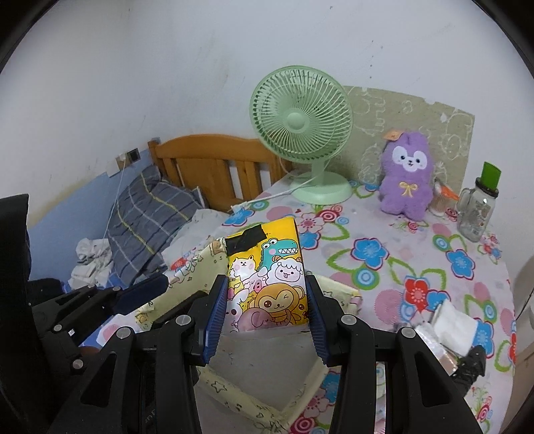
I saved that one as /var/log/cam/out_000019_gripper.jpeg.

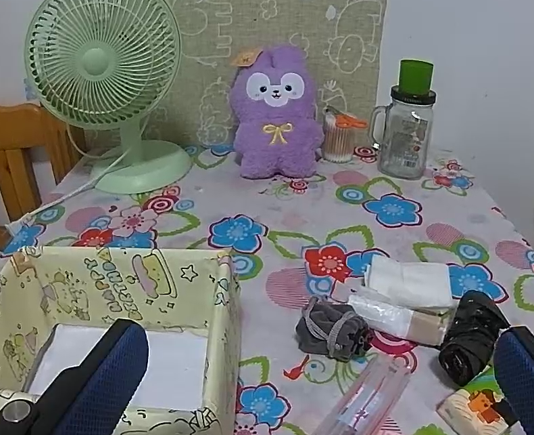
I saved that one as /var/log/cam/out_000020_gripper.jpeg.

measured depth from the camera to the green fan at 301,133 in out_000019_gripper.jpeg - 365 millimetres.
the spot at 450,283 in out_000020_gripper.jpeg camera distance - 403 millimetres.
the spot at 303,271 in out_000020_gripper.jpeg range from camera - 456 millimetres.
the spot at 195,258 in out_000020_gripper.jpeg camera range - 326 millimetres.
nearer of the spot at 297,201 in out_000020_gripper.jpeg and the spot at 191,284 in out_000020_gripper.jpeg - The spot at 191,284 in out_000020_gripper.jpeg.
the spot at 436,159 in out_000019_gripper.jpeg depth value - 387 millimetres.
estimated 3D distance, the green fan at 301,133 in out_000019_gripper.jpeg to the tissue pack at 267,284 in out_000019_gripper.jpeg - 342 millimetres.
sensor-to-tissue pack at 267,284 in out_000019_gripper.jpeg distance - 106 millimetres.
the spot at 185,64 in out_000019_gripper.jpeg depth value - 638 millimetres.
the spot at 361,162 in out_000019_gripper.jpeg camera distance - 539 millimetres.
